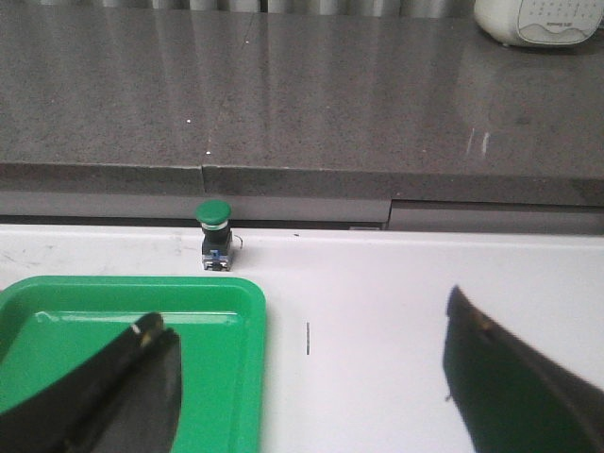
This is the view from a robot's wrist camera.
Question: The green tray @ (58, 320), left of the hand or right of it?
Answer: Pretty sure it's left.

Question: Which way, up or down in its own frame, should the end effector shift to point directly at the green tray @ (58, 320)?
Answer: Shift down.

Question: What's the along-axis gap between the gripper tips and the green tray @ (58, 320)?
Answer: Approximately 303 mm.

